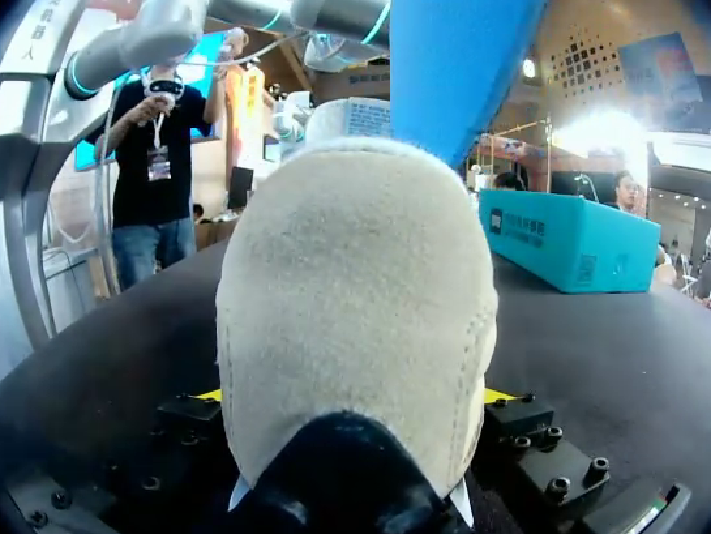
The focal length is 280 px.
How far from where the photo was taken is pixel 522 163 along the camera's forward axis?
5150 millimetres

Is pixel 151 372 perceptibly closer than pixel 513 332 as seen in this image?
Yes

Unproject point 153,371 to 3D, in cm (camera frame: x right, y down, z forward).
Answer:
(-15.0, 7.5, 15.2)

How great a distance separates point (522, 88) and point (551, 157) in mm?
1789

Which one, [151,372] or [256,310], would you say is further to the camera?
[151,372]

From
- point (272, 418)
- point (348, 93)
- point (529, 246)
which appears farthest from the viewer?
point (348, 93)

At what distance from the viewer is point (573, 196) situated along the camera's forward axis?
29.3 cm

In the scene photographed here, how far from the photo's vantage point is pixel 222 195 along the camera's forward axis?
149.17 inches

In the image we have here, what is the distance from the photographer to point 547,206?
358 mm

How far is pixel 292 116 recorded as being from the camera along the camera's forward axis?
4.077 feet

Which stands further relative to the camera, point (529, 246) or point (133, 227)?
point (133, 227)

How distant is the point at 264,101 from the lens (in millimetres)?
4503

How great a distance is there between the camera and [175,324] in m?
0.22

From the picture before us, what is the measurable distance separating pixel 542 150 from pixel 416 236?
6.68 meters

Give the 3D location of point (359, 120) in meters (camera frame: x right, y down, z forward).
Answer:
(0.002, -0.089, 0.151)

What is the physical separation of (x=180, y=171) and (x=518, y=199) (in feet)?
3.48

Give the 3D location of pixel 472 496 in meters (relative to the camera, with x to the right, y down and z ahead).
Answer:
(0.050, 0.096, 0.077)

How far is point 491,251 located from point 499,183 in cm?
195.4

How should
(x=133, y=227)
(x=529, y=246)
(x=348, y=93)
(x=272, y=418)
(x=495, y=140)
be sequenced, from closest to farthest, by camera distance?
(x=272, y=418), (x=529, y=246), (x=133, y=227), (x=495, y=140), (x=348, y=93)

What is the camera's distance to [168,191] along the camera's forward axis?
0.81 m

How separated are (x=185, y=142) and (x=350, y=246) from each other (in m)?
1.10

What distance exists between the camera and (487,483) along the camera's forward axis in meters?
0.06

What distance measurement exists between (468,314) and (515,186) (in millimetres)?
2467
